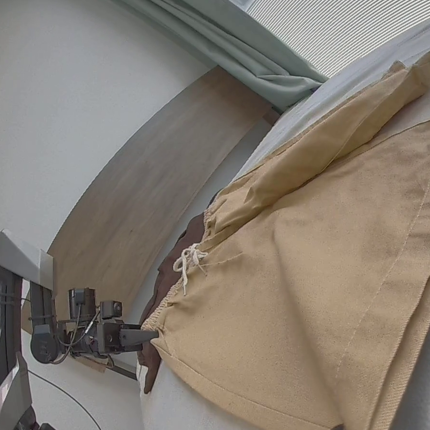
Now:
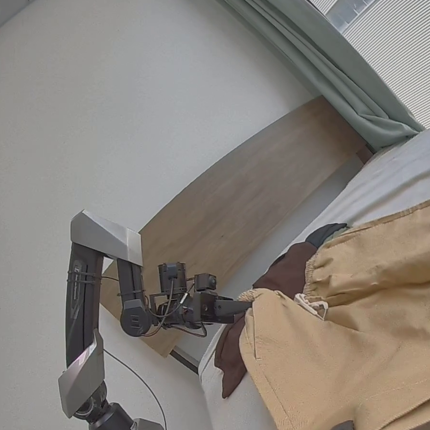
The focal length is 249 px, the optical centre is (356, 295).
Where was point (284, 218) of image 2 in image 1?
[194, 197]
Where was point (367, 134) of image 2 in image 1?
[269, 95]
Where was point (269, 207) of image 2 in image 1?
[176, 190]
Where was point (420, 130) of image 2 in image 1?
[324, 80]
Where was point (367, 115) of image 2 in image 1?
[266, 76]
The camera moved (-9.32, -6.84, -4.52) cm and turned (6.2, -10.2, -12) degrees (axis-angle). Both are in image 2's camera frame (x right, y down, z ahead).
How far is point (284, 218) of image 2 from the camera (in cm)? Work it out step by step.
In image 1: (194, 197)
Lens distortion: too large to triangulate
Depth: about 108.3 cm
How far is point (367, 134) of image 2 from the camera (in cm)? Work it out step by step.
In image 1: (269, 95)
Lens distortion: too large to triangulate
Depth: about 119.8 cm
